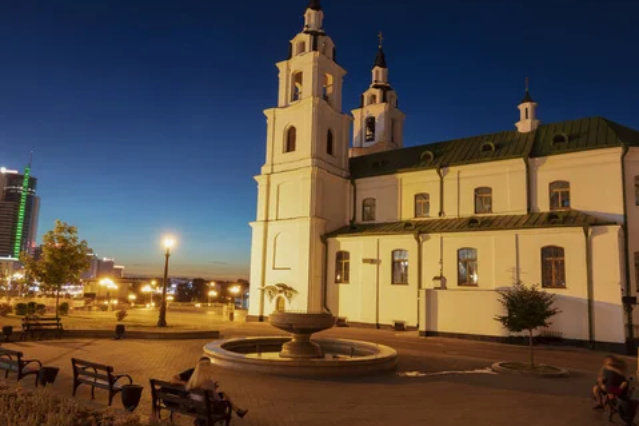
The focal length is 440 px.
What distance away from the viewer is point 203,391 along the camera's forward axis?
7.43 meters

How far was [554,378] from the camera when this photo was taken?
14.1m

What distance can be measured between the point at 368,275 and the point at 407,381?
1934 cm

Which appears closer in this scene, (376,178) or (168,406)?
(168,406)

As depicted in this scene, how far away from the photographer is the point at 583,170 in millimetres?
27277

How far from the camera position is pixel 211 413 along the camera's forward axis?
7.12m

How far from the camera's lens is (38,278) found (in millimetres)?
33661

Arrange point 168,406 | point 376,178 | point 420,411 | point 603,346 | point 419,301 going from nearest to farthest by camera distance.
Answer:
1. point 168,406
2. point 420,411
3. point 603,346
4. point 419,301
5. point 376,178

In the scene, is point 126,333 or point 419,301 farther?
point 419,301

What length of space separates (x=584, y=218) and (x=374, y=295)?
46.9 feet

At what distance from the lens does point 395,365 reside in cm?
1496

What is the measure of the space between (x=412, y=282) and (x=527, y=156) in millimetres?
11396

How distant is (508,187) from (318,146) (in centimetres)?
1478

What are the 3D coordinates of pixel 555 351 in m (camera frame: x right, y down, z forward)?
(11.71, 6.88, 21.25)

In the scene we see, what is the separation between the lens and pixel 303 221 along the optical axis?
34.3 m

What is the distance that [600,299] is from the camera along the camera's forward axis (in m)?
23.4

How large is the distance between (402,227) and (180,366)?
21.2m

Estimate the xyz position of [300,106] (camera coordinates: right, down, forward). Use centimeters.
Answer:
(-154, -884, 3658)

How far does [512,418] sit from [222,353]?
8.73 meters

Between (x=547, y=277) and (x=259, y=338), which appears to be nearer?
(x=259, y=338)

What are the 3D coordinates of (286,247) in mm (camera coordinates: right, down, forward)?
(-2691, 2828, 35312)

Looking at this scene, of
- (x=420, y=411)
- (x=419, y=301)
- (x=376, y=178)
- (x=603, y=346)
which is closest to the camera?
(x=420, y=411)

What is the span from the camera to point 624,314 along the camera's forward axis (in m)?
23.7
